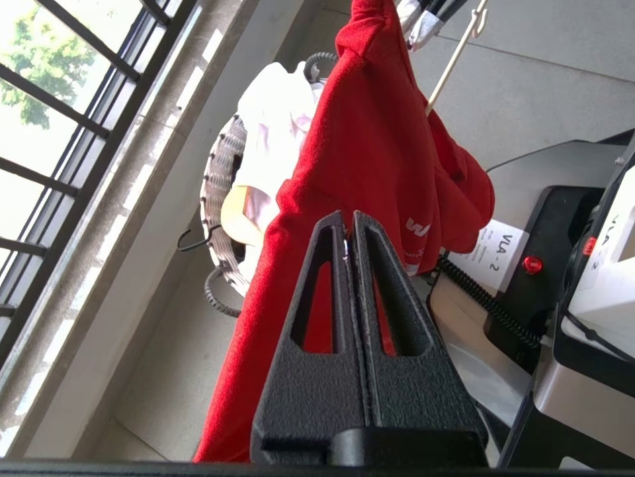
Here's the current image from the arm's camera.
> Does the photo show a laundry basket? Answer yes or no.
Yes.
> How far away does the spot at pixel [477, 55] sit from the point where this was shot in millimeters? Roughly is fine.
About 1023 millimeters.
